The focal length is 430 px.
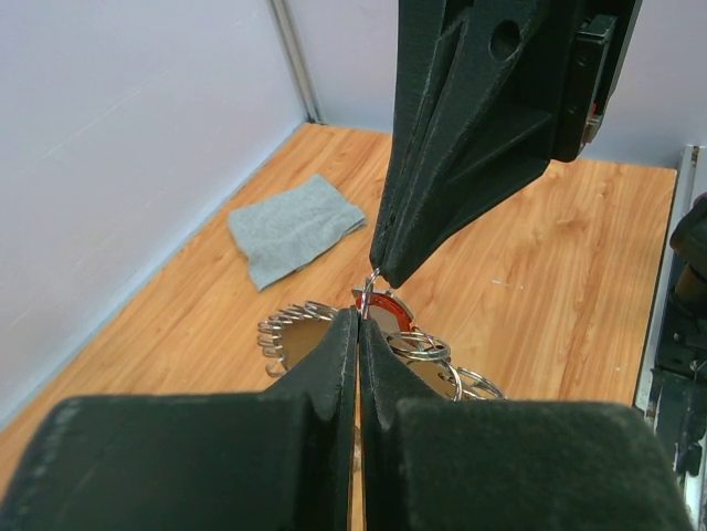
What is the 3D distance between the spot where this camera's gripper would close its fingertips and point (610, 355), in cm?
44.3

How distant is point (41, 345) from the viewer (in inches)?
24.91

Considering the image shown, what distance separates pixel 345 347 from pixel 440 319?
467 millimetres

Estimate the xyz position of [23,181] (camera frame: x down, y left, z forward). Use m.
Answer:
(-0.116, 0.446, 0.564)

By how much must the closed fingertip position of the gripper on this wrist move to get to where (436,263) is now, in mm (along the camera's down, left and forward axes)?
(-27, -111, 472)

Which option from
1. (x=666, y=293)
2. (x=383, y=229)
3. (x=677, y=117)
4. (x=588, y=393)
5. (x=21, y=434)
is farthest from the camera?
(x=677, y=117)

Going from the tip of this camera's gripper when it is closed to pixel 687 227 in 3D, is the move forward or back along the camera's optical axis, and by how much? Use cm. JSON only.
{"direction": "forward", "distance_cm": 26.9}

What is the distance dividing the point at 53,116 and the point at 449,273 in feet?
1.90

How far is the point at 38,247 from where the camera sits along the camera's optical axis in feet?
1.96

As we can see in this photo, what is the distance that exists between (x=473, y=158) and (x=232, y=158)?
78.6cm

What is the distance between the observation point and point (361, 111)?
94.0 cm

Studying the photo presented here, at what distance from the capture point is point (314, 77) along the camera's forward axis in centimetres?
93.6

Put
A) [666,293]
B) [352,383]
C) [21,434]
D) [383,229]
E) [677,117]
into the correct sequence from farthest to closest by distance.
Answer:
[677,117]
[21,434]
[666,293]
[383,229]
[352,383]

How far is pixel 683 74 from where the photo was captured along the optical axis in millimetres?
608

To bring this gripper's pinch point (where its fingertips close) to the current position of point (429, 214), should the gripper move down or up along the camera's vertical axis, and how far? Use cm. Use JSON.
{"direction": "up", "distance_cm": 3.6}

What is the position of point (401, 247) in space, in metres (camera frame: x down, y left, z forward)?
(-0.007, -0.013, 0.142)

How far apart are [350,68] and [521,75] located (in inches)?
31.93

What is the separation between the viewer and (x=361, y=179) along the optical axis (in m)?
0.79

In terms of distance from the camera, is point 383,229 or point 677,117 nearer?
point 383,229

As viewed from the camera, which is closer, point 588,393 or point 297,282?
point 588,393

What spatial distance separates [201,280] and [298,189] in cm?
23.3

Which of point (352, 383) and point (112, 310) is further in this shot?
point (112, 310)

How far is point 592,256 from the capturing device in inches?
22.61

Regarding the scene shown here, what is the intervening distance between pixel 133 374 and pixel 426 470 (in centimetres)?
67.3

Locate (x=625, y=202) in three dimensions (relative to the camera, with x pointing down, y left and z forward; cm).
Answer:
(-9.7, -38.7, 62.2)

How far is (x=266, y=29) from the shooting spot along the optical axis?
84.2 cm

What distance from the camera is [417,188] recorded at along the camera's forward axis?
0.14 meters
